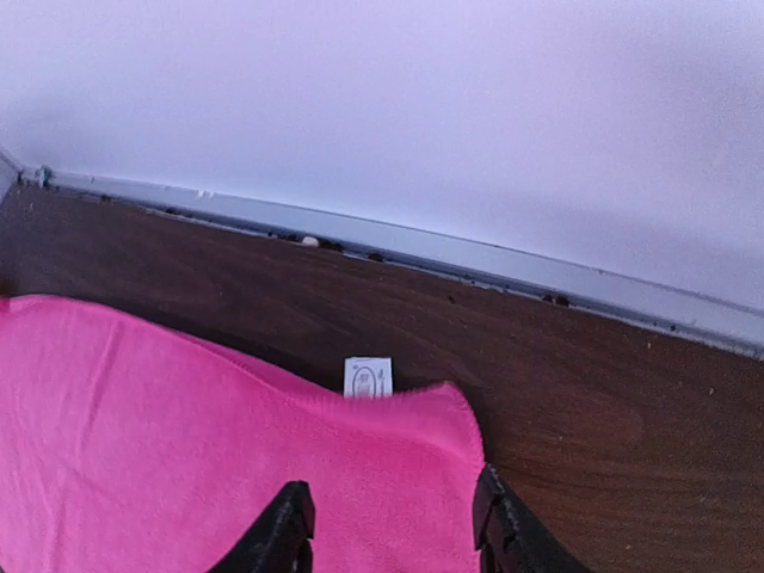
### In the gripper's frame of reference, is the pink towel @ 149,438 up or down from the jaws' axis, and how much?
Move 10.4 cm down.

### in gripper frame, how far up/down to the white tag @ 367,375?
You'd move 4.7 cm down.

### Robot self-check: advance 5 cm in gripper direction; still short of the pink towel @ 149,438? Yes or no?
Yes

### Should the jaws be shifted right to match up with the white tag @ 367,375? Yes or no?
No

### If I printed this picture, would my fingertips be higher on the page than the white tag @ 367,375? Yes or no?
No.

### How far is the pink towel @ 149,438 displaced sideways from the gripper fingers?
Around 16.6 cm left.

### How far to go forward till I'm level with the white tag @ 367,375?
About 11.9 cm along the axis.

